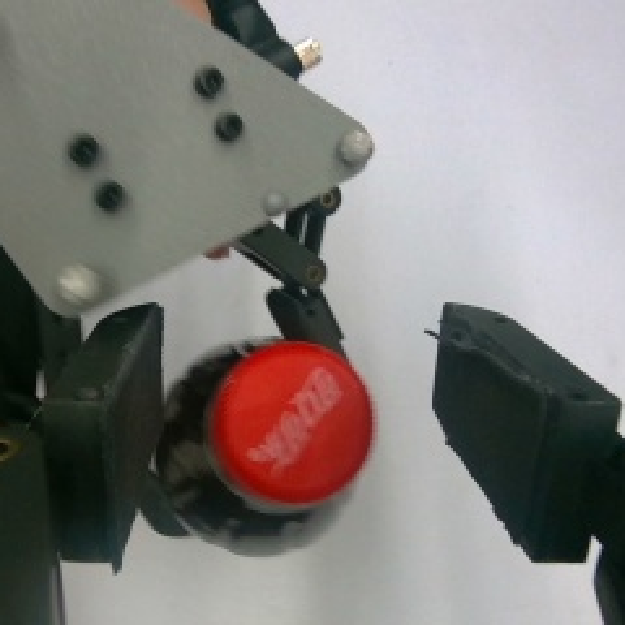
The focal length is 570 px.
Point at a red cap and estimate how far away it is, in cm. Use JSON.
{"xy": [290, 436], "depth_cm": 11.0}
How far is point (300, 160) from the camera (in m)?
0.096
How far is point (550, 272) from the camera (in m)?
0.326
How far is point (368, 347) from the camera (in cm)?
30.7
